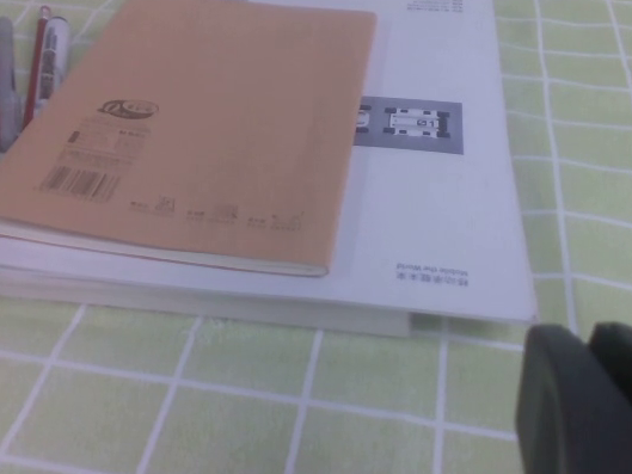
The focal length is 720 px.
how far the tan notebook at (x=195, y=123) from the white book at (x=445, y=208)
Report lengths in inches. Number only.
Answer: 4.7
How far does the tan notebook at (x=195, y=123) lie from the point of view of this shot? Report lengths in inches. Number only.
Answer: 13.0
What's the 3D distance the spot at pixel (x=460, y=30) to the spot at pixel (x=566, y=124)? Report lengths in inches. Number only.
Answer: 3.4
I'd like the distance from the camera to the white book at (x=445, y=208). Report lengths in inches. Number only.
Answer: 12.0
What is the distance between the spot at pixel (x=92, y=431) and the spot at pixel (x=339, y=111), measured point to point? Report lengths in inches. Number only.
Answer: 7.2
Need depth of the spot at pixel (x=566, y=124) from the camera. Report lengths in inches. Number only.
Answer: 15.1
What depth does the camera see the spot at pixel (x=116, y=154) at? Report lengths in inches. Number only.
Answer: 12.2
